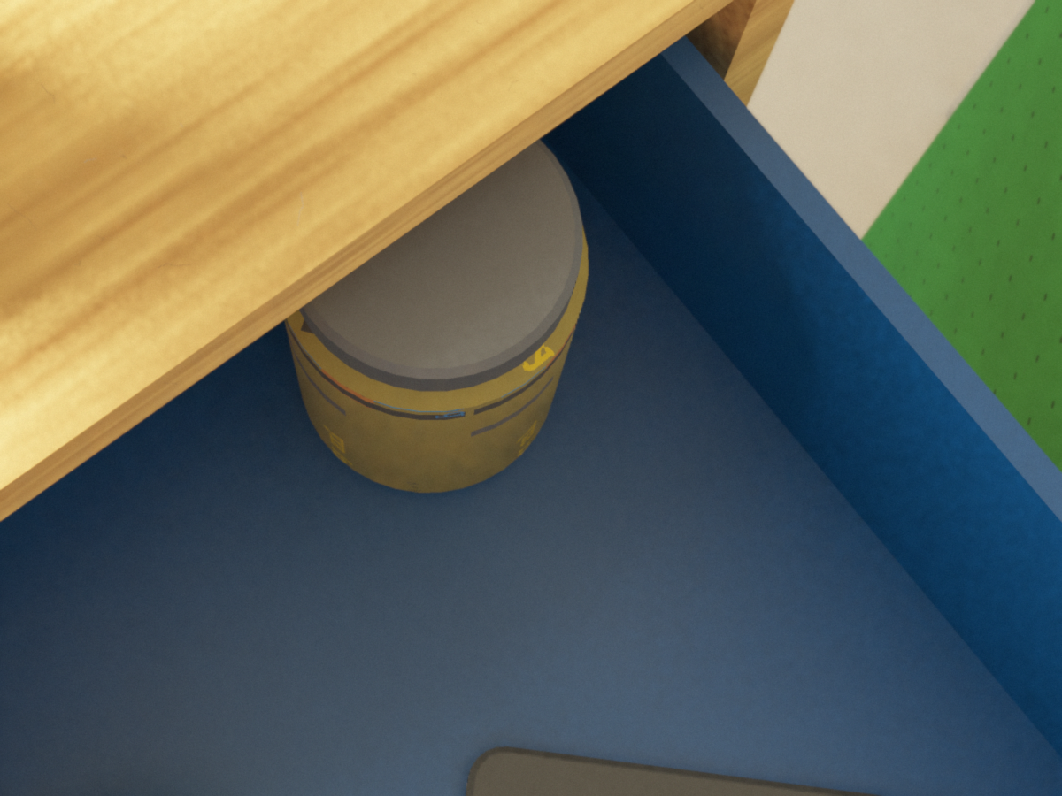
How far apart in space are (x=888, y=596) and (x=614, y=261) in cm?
13.0

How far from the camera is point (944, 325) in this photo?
86.8 cm

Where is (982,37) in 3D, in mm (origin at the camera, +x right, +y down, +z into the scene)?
(520, -415, 2013)

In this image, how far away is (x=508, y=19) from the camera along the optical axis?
380 mm

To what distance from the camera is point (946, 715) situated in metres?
0.51

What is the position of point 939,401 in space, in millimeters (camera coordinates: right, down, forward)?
(99, 1, 423)

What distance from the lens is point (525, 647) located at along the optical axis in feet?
1.66

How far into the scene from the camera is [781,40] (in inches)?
78.54

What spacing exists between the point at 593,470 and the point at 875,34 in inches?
62.72

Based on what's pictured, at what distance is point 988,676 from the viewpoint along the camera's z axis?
513mm

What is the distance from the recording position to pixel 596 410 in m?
0.53

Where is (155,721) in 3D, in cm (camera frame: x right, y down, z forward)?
(-10.6, 9.1, 49.3)

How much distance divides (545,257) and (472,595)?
13.7cm

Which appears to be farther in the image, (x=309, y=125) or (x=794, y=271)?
(x=794, y=271)

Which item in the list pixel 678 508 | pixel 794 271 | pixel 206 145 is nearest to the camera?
pixel 206 145

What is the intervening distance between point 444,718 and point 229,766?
2.43 inches

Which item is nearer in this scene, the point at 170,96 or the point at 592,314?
the point at 170,96

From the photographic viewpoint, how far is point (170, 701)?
49.5 cm

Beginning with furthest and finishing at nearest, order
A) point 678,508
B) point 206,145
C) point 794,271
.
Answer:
point 678,508
point 794,271
point 206,145

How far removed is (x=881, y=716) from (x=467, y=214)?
20.4 cm

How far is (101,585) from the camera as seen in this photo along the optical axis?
19.76 inches

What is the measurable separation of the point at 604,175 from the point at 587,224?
0.02 meters
